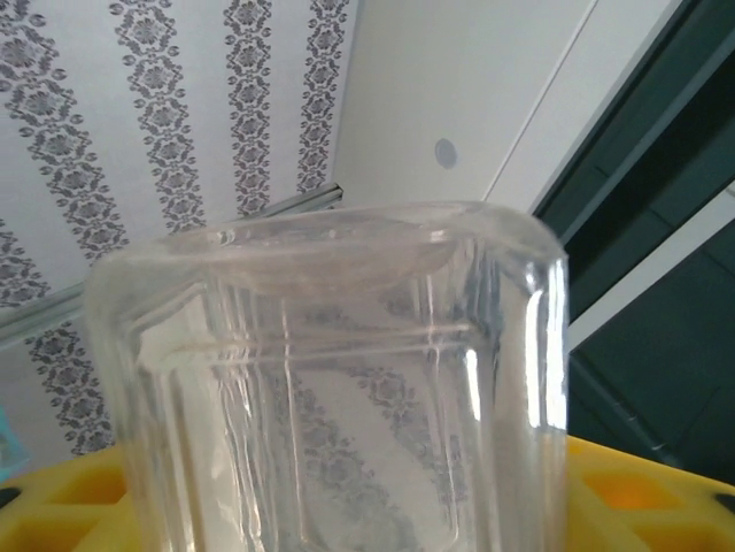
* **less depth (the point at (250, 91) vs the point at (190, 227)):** The point at (250, 91).
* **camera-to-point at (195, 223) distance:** 82.1 centimetres.
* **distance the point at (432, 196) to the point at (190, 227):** 43.9 centimetres.
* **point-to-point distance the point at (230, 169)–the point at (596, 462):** 78.4 centimetres.
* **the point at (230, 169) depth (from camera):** 77.9 centimetres.
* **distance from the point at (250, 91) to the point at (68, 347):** 49.9 centimetres.
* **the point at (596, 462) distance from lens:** 7.3 centimetres.
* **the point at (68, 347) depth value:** 71.8 centimetres.
